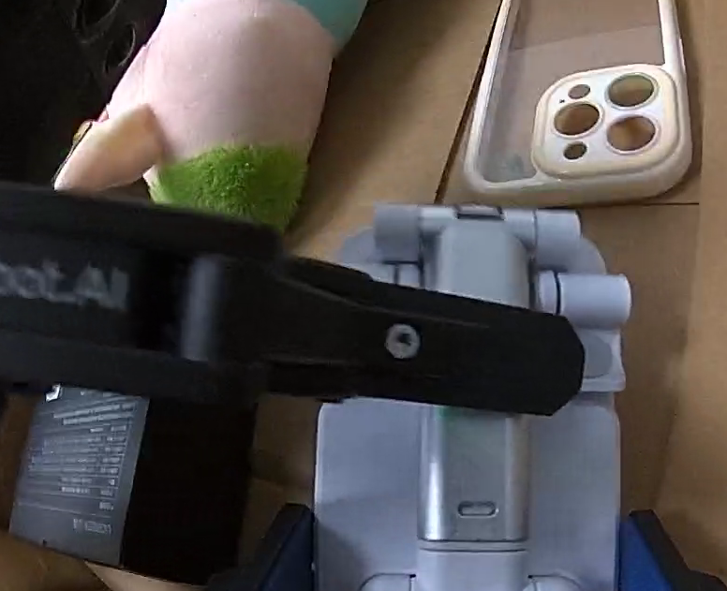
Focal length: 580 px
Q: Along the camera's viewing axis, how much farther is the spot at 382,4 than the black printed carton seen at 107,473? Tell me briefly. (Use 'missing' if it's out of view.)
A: 15.4cm behind.
